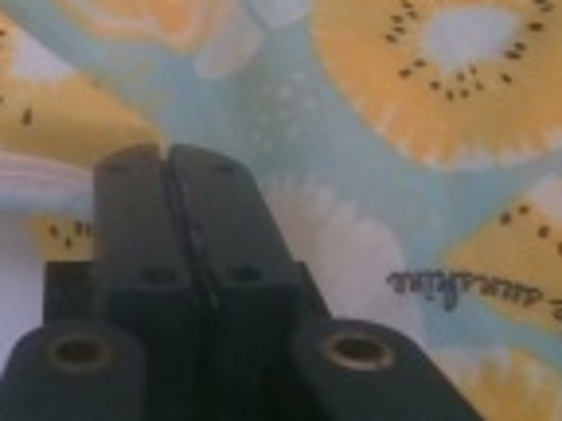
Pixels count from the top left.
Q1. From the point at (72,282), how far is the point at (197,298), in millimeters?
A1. 13 mm

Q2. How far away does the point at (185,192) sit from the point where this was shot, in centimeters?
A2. 9.3 cm

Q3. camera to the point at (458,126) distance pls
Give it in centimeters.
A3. 11.5 cm

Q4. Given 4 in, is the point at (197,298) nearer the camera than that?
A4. Yes

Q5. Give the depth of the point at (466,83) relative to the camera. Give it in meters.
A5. 0.120 m

